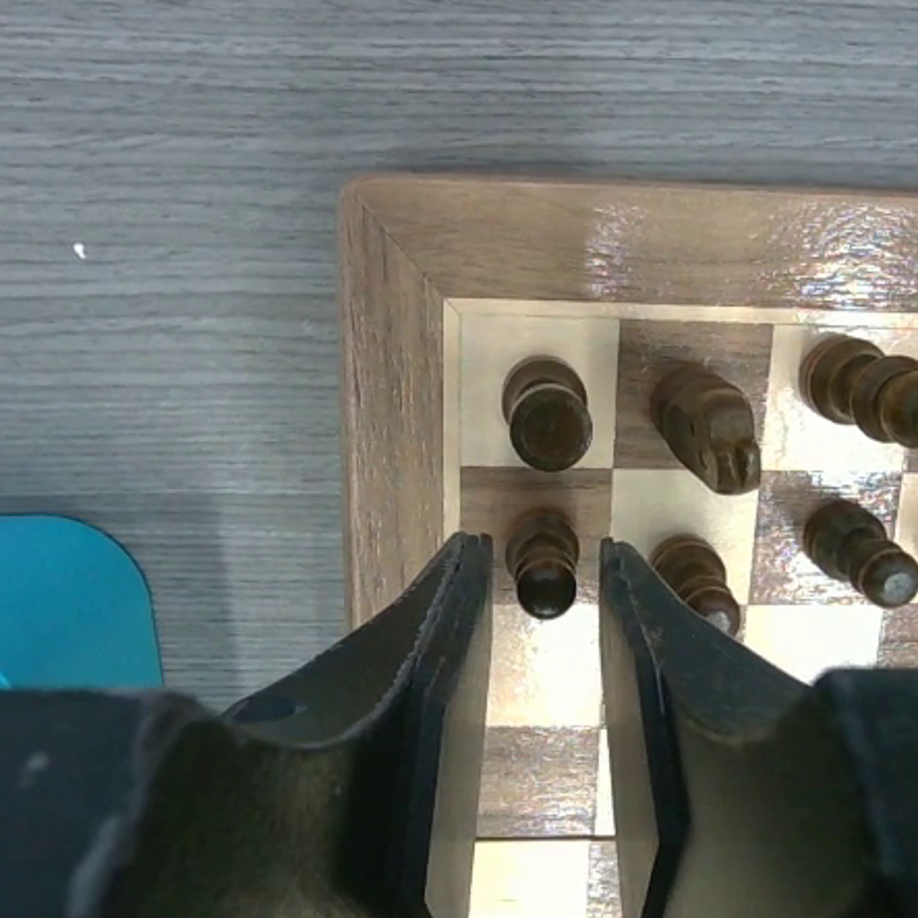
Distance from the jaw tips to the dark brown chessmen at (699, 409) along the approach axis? approx. 0.9 cm
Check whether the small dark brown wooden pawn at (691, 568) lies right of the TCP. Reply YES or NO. YES
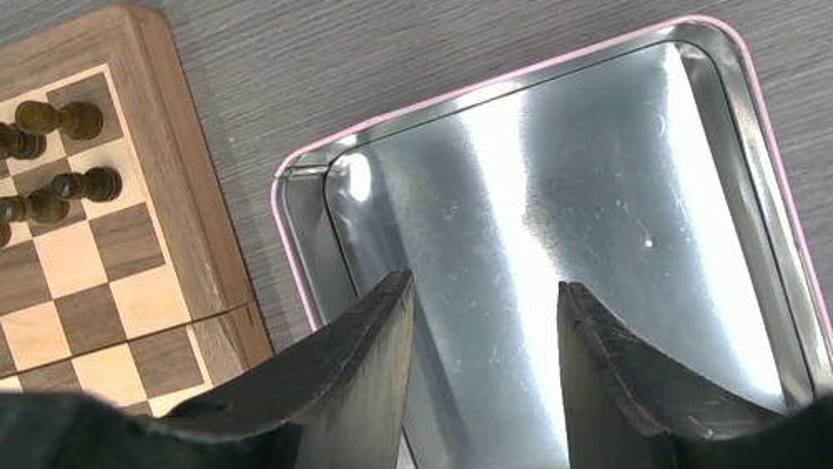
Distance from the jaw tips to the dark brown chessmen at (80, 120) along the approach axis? approx. 13.0 cm
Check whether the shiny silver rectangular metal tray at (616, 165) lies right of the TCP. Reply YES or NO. YES
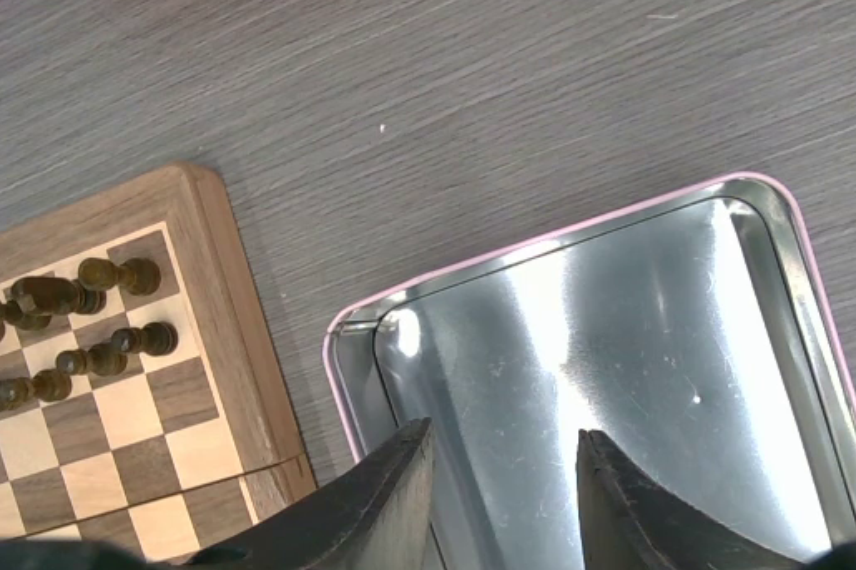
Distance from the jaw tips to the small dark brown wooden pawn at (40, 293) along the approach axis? approx. 11.6 cm
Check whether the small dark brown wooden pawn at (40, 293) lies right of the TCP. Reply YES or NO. NO
